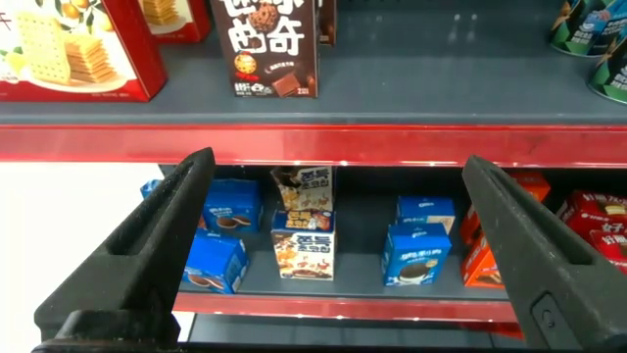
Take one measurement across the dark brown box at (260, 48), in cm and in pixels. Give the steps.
True size: about 8.9 cm
Edge pixels: (222, 48), (316, 48)
Size in the image = 316 - 222 = 94 px
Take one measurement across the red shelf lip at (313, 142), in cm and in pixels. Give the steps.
True size: about 3.9 cm
Edge pixels: (313, 125), (313, 164)
Size in the image = 164 - 125 = 39 px
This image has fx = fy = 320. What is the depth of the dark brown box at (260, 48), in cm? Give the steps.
Depth = focal length * true size / size in the image = 320 * 8.9 / 94 = 30.3 cm
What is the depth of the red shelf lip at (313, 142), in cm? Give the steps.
Depth = focal length * true size / size in the image = 320 * 3.9 / 39 = 32.0 cm
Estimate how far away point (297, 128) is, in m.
0.311
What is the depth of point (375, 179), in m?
0.818
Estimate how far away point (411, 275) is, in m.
0.614
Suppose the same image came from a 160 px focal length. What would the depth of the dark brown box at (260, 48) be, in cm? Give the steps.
Depth = focal length * true size / size in the image = 160 * 8.9 / 94 = 15.1 cm
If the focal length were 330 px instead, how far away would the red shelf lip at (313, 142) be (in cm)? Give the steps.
Depth = focal length * true size / size in the image = 330 * 3.9 / 39 = 33.0 cm
